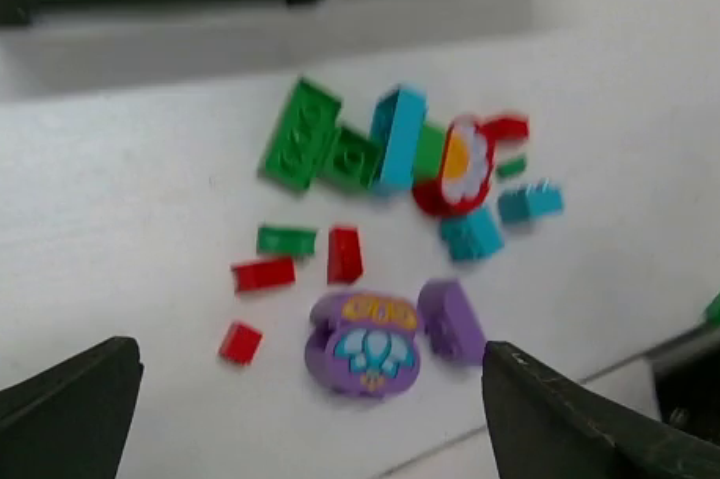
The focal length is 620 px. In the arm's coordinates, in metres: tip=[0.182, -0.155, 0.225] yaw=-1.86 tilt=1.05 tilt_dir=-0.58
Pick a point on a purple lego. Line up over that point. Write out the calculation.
Purple lego: pixel (455, 332)
Spot straight below the gripper: (150, 348)
Gap right in the image: about 0.179 m
Gap up in the image: about 0.011 m
Image right, in the arm's axes = (cos(yaw), sin(yaw)) = (cos(-1.86), sin(-1.86)) = (-0.285, -0.958)
Image up, in the arm's axes = (-sin(yaw), cos(yaw)) = (0.958, -0.285)
Move = gap right * image right + gap up * image up = 0.179 * (-0.285, -0.958) + 0.011 * (0.958, -0.285) = (-0.040, -0.175) m
Target = tip + move = (0.182, -0.155) + (-0.040, -0.175) = (0.142, -0.330) m
Distance to move = sqrt((-0.040)^2 + (-0.175)^2) = 0.180 m
Lined up before moving (within 0.02 m)? 0.180 >= 0.02, so no
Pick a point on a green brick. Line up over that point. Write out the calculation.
Green brick: pixel (301, 140)
Spot straight below the gripper: (150, 348)
Gap right in the image: about 0.084 m
Gap up in the image: about 0.125 m
Image right, in the arm's axes = (cos(yaw), sin(yaw)) = (cos(-1.86), sin(-1.86)) = (-0.285, -0.958)
Image up, in the arm's axes = (-sin(yaw), cos(yaw)) = (0.958, -0.285)
Move = gap right * image right + gap up * image up = 0.084 * (-0.285, -0.958) + 0.125 * (0.958, -0.285) = (0.096, -0.116) m
Target = tip + move = (0.182, -0.155) + (0.096, -0.116) = (0.278, -0.271) m
Distance to move = sqrt(0.096^2 + (-0.116)^2) = 0.151 m
Lined up before moving (within 0.02 m)? 0.151 >= 0.02, so no
